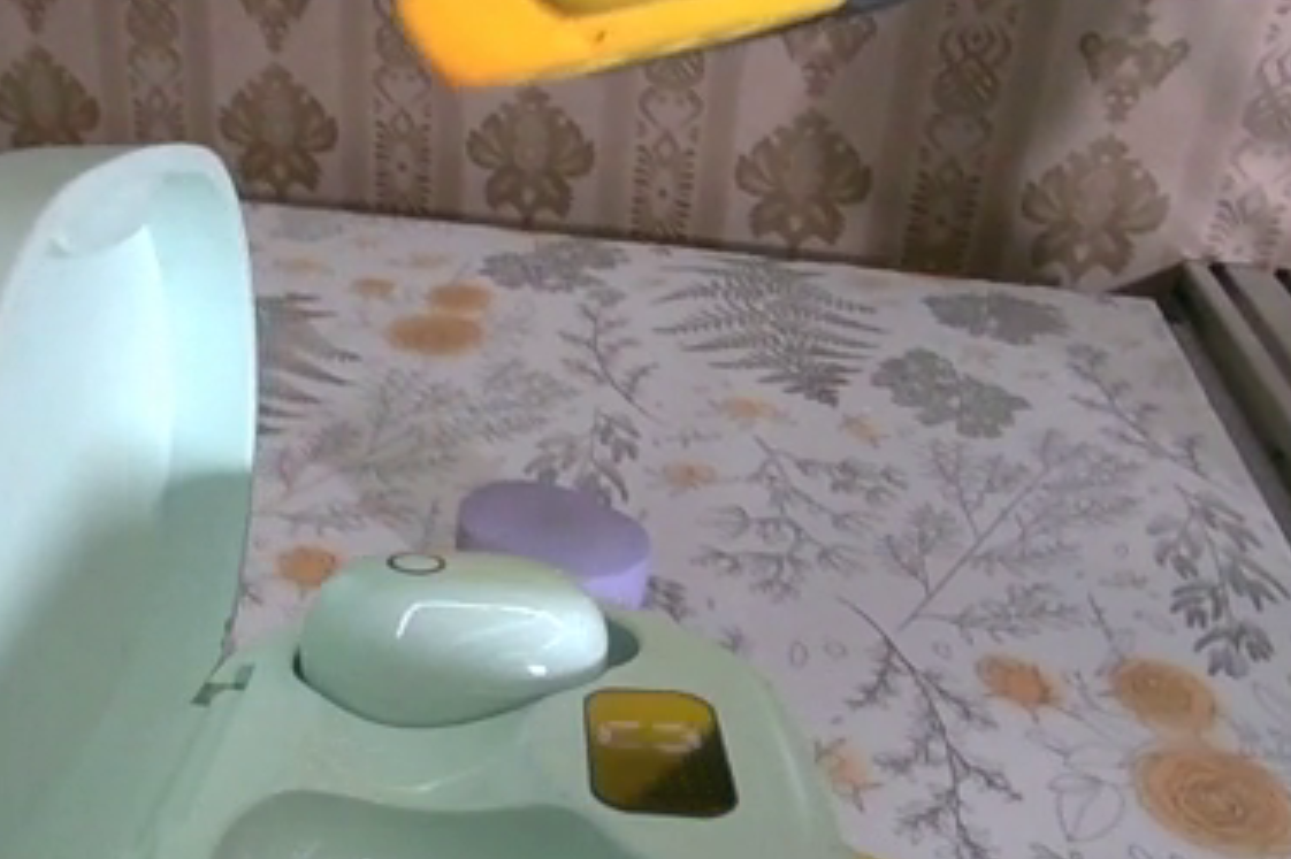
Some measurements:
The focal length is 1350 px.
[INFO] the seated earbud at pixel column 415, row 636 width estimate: 1.1 cm
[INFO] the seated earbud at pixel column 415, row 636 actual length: 2.0 cm
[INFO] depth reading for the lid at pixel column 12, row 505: 7.2 cm
